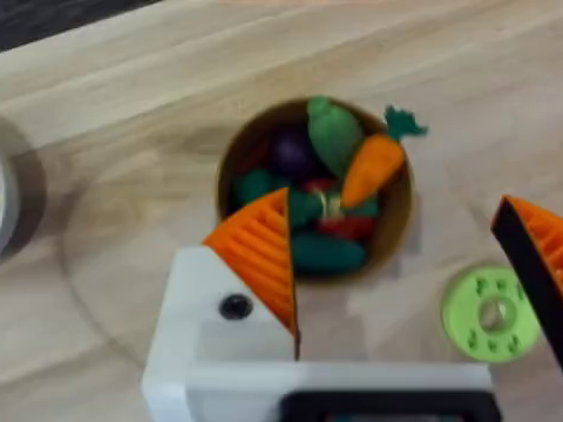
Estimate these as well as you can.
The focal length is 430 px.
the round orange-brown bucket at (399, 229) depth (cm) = 31.0
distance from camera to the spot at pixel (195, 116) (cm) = 40.1
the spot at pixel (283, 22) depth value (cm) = 41.6
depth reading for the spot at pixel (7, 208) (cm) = 32.7
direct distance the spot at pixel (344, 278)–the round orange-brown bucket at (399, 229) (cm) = 5.4
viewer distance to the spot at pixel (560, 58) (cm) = 43.3
